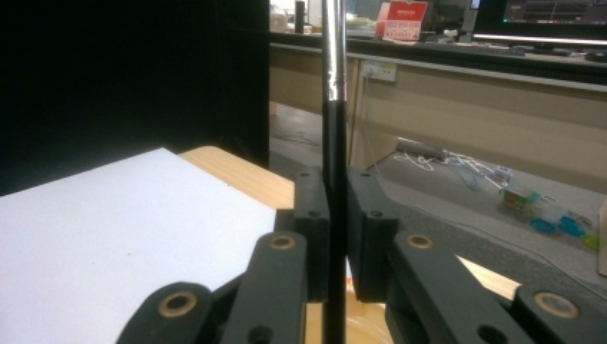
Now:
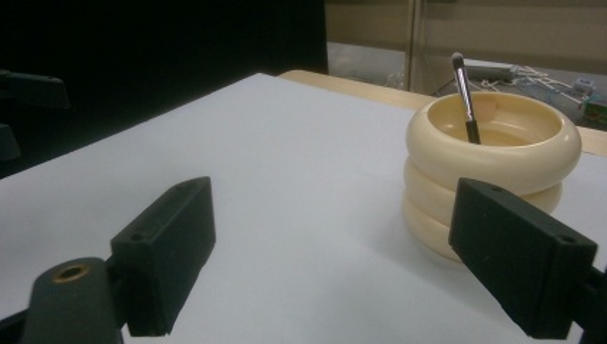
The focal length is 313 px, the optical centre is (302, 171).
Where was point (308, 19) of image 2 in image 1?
[249, 82]
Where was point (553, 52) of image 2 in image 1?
[476, 144]
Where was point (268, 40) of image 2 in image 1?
[201, 100]
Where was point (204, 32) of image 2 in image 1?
[122, 85]
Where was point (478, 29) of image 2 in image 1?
[413, 113]
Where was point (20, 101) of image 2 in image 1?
out of view
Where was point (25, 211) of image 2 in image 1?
out of view
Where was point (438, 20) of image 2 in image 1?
[378, 99]
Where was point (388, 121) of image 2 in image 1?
hidden
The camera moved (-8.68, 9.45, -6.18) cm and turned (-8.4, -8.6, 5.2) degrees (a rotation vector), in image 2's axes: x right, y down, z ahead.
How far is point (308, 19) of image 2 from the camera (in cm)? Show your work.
Same point in image 1: (249, 82)
Lens distortion: small
Without the rotation = (249, 82) rotated by (8.4, 8.6, -5.2) degrees = (285, 35)
Shift in x = 285 - 308 = -23 px
Pixels from centre = 285 - 302 = -17 px
Depth = (focal length * move right - pixels from centre * move ahead) / shift = (313 * (-8.68) - (-17) * (-6.18)) / (-23) = (-2716.84 - 105.06) / (-23) = -2821.9 / (-23) = 122.7 cm
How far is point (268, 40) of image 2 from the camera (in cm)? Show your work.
Same point in image 1: (201, 100)
Lens distortion: small
Without the rotation = (201, 100) rotated by (8.4, 8.6, -5.2) degrees = (240, 61)
Shift in x = 240 - 268 = -28 px
Pixels from centre = 240 - 302 = -62 px
Depth = (focal length * move right - pixels from centre * move ahead) / shift = (313 * (-8.68) - (-62) * (-6.18)) / (-28) = (-2716.84 - 383.16) / (-28) = -3100 / (-28) = 110.7 cm
